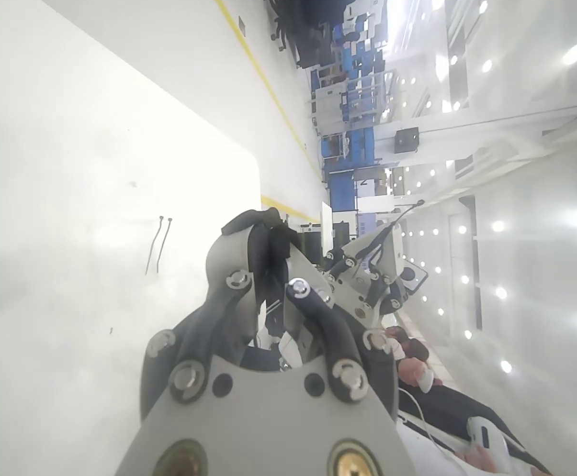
Input: Which is at less depth: the surface at <300, 164> or the surface at <306, 315>? Return JSON.
Output: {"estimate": "surface at <306, 315>"}
Input: Depth of the surface at <346, 112> from the viewer in m? Return JSON.
Output: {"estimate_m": 5.13}
Input: Work out how far the surface at <346, 112> is from the surface at <524, 273>. I need it in m. Return JSON.
Output: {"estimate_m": 4.90}
Input: The surface at <346, 99> or the surface at <62, 34>, which one's closer? Return JSON.
Output: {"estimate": "surface at <62, 34>"}
Input: 0.2 m — is the surface at <124, 143> closer than that to the camera? Return JSON.
Output: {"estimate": false}
